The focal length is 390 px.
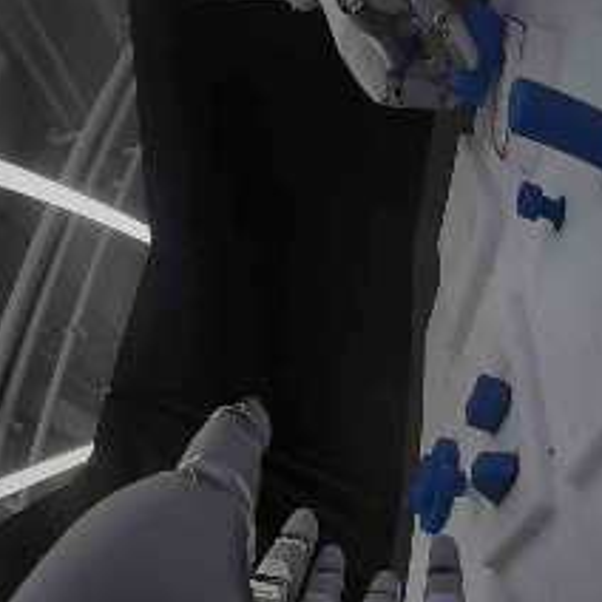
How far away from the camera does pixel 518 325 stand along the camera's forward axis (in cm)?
16.7

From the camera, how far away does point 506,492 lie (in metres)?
0.135

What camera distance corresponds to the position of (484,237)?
0.233m

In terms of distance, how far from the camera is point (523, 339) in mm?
160

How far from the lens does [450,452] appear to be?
225mm
